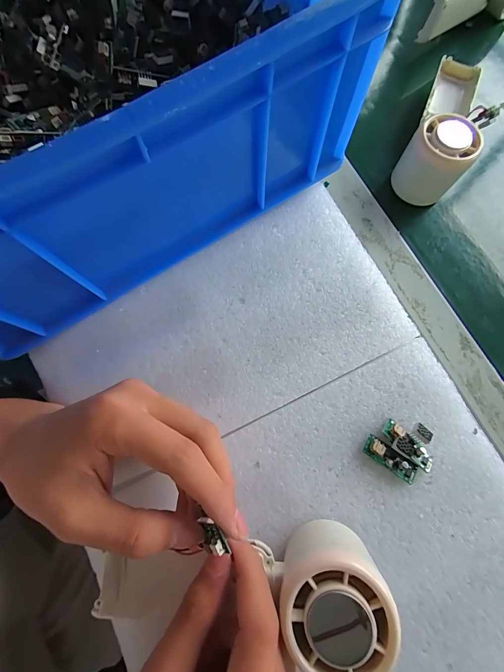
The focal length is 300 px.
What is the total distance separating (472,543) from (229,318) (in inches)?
8.77

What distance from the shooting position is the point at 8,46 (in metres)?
0.219

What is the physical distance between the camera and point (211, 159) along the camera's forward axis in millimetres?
178

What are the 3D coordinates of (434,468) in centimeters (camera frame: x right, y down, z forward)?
(12.6, 9.2, 20.7)

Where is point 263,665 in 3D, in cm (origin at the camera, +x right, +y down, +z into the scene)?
(0.5, 14.1, 12.8)

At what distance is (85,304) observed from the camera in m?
0.227

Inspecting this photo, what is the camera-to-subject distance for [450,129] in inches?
9.94

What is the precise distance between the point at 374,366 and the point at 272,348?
0.076m

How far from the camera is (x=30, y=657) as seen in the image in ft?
0.858

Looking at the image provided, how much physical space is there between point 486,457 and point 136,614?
0.806 ft

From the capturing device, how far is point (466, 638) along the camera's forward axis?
0.184 m

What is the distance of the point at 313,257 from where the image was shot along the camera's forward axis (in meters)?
0.245

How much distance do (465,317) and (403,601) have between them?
0.225m

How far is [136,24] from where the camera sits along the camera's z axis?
0.213 metres

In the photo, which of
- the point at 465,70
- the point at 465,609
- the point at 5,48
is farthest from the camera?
the point at 465,70

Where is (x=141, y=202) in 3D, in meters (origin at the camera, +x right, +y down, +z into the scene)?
(-0.068, -0.081, 0.183)

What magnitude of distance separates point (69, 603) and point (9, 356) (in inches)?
10.26

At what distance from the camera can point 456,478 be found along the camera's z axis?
205mm

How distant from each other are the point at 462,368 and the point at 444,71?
0.316m

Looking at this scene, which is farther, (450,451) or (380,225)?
(380,225)

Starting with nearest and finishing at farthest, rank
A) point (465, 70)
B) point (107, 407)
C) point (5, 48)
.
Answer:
point (107, 407) < point (5, 48) < point (465, 70)

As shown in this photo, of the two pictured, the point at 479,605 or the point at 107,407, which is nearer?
the point at 107,407
